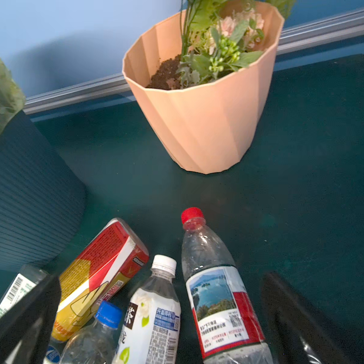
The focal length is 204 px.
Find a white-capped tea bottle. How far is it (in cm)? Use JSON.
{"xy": [153, 311], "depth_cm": 21.2}
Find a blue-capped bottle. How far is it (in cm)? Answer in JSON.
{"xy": [100, 331], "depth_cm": 23.7}
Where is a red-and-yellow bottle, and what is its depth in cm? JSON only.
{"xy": [103, 268], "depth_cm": 25.4}
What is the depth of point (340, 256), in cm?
24.2
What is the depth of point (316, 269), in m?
0.24
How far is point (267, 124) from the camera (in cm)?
37.9
